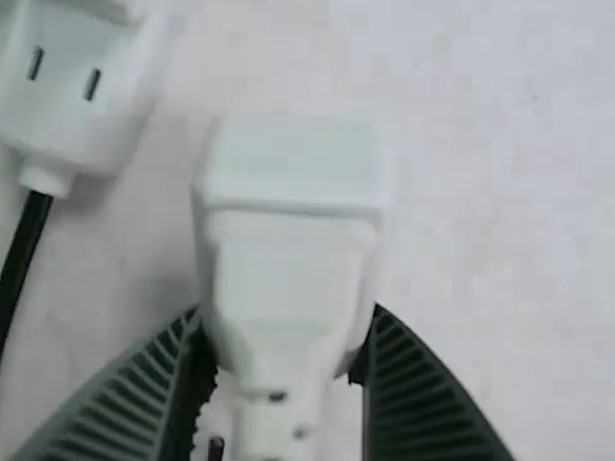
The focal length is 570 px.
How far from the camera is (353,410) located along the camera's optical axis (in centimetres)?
15.2

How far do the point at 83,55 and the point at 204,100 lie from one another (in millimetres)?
33

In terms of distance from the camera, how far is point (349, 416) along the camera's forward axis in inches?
6.00

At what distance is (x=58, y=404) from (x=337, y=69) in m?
0.113

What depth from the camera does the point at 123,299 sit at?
14.5 cm

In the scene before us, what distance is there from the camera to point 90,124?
12.2cm

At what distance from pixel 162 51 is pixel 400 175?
6.9 centimetres

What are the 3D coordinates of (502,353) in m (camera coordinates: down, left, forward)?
(0.033, -0.052, 0.157)

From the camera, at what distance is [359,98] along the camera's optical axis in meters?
0.152

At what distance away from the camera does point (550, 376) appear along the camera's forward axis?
15.9cm

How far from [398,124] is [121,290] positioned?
3.33 inches

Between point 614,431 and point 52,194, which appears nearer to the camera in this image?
point 52,194

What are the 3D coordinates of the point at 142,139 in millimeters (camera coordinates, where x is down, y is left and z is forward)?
(-23, 42, 144)

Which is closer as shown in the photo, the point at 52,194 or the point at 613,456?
the point at 52,194

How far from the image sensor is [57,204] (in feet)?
0.468

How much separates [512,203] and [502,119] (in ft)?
0.074

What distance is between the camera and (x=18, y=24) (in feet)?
0.409

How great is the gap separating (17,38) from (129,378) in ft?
0.265

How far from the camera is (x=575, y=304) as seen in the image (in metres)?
0.160

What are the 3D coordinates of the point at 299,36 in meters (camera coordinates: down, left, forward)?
(-0.051, 0.002, 0.150)
